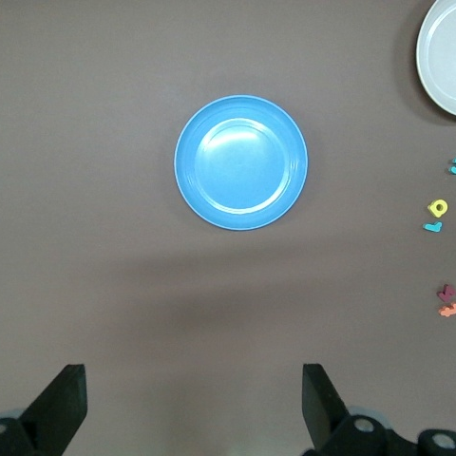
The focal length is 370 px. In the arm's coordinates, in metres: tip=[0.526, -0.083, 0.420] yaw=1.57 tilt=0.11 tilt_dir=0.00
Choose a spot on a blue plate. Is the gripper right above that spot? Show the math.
Blue plate: pixel (241, 161)
Spot straight below the gripper: (211, 219)
Error right in the picture ~ 0.047 m
Error up in the picture ~ 0.086 m
Picture right, in the arm's axes = (cos(yaw), sin(yaw)) = (cos(1.57), sin(1.57)) = (0.001, 1.000)
Picture up, in the arm's axes = (-sin(yaw), cos(yaw)) = (-1.000, 0.001)
Move = error right * picture right + error up * picture up = 0.047 * (0.001, 1.000) + 0.086 * (-1.000, 0.001) = (-0.086, 0.047) m
Goal = tip + move = (0.526, -0.083) + (-0.086, 0.047) = (0.440, -0.036) m
Distance to move = sqrt((-0.086)**2 + 0.047**2) = 0.098 m
Lined up (within 0.02 m)? 0.098 >= 0.02, so no
